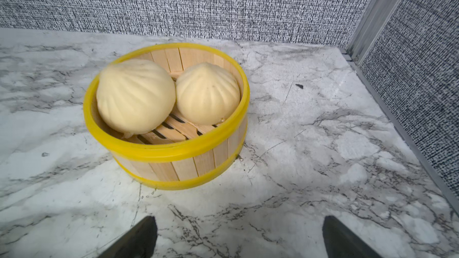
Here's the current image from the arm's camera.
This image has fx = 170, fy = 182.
The side of the gripper that the bamboo steamer is on is the left.
The along-axis distance from the fingertips to the bamboo steamer works out to 5.4 centimeters.
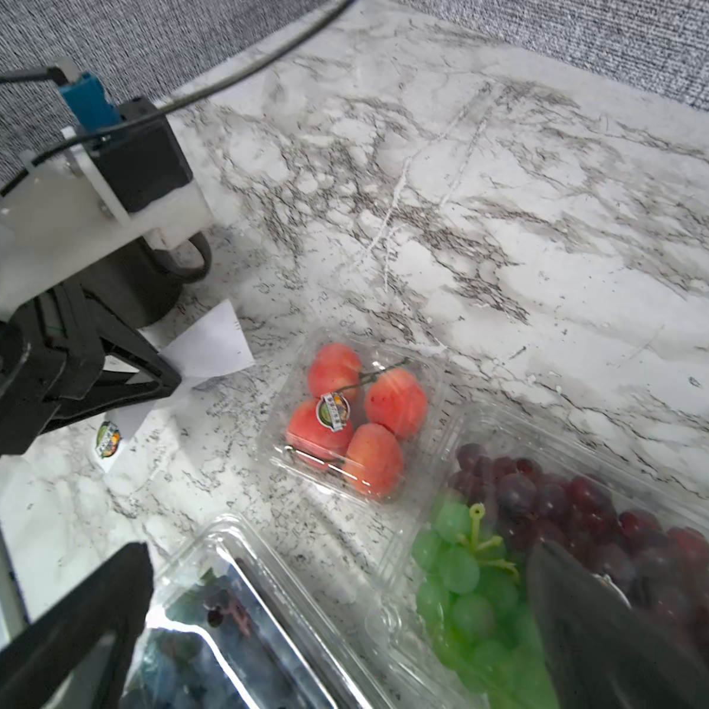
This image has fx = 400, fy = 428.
The along-axis distance from the fingertips to the round printed label at [334, 409] works out to 15.2 centimeters.
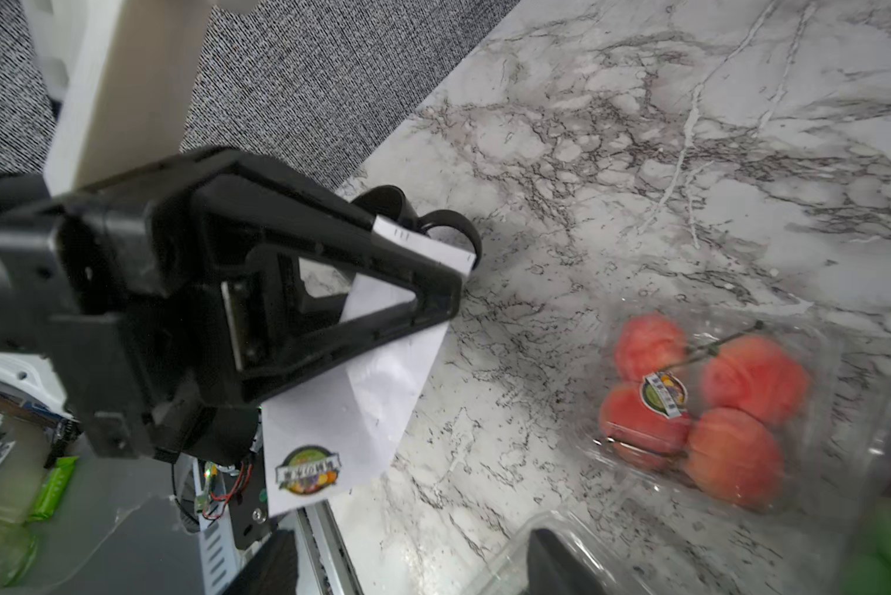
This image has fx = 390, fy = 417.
The along-axis distance from the fingertips to the red fruit box at [709, 384] works out to 11.4 centimeters.
